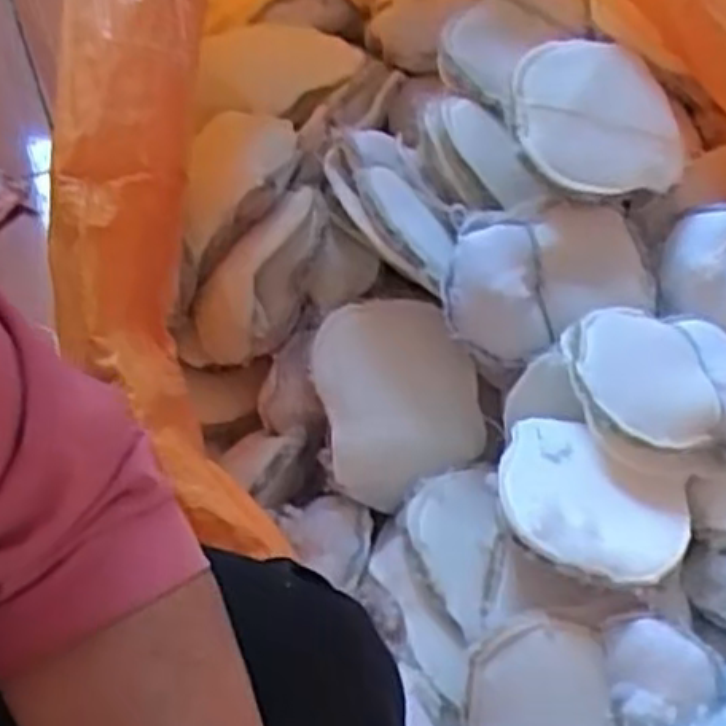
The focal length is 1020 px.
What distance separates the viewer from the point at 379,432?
0.858 metres

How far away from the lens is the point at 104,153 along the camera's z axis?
720mm

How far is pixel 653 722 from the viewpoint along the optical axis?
2.217 ft

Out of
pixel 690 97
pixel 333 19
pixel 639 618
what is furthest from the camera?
pixel 333 19

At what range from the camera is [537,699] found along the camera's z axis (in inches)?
27.58

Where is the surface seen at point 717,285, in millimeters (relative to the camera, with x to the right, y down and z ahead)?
(304, -66, 867)

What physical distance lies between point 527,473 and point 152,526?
421 millimetres

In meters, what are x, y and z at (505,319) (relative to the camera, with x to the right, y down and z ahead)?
(0.116, -0.036, 0.828)

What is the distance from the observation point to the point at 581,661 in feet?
2.287

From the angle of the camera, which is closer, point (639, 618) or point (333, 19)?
point (639, 618)

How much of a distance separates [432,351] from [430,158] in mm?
174

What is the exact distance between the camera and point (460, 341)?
84.4cm

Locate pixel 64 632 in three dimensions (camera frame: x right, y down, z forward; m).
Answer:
(-0.105, 0.095, 0.358)

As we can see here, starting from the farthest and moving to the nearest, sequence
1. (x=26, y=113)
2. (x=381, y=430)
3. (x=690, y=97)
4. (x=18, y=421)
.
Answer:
(x=26, y=113), (x=690, y=97), (x=381, y=430), (x=18, y=421)

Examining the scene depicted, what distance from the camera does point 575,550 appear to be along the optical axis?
704mm

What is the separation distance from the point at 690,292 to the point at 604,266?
77 millimetres

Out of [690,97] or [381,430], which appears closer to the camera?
[381,430]

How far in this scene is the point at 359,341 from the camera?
34.35 inches

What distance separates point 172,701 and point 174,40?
0.510 m

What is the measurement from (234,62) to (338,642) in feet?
2.506

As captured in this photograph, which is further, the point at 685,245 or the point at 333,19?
the point at 333,19

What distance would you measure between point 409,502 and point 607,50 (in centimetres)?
43.1

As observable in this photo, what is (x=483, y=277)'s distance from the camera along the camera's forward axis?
815mm
